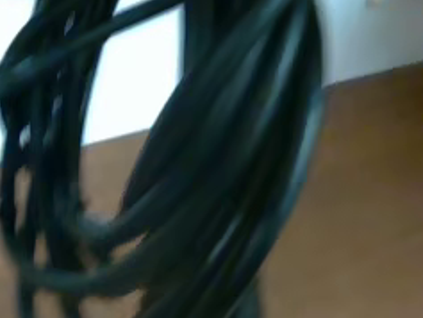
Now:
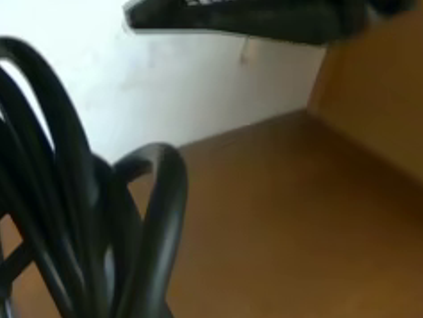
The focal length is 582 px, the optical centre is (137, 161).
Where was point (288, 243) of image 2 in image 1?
[405, 206]
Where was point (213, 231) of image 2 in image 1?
[322, 186]
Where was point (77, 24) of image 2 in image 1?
out of view
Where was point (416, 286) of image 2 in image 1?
out of view
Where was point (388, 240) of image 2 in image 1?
out of view
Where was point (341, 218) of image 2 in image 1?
out of view
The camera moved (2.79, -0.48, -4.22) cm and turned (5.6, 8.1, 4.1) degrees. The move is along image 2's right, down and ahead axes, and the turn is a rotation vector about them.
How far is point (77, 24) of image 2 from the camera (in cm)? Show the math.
In image 1: out of view, so can't triangulate
Depth by eye ≈ 67.1 cm
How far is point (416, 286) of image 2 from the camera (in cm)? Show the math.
In image 1: out of view, so can't triangulate
Depth by eye ≈ 74.5 cm
